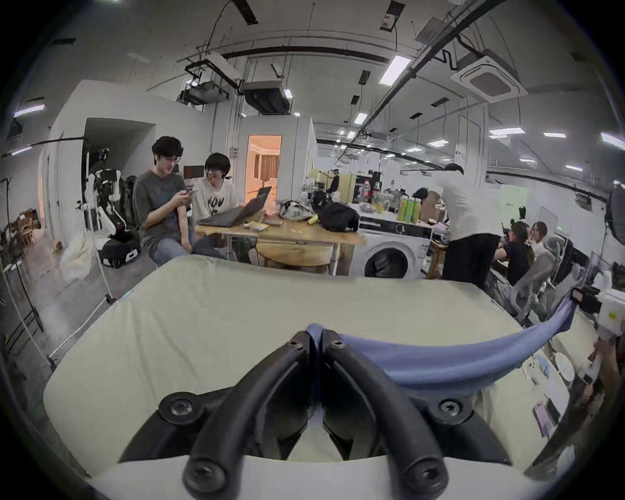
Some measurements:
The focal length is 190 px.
camera range to the spot at x=328, y=88 (feet) = 16.5
point-to-point distance the spot at x=253, y=149–the spot at x=328, y=88 (feet) = 11.9
closer: the spot at x=268, y=143 or the spot at x=331, y=227 = spot at x=331, y=227
estimated depth of the spot at x=302, y=164 (feet) = 18.1
the spot at x=253, y=149 distance to camera (feet) = 18.0
the spot at x=262, y=165 depth estimate (feet) = 18.9
the spot at x=303, y=164 depth value (feet) = 18.1
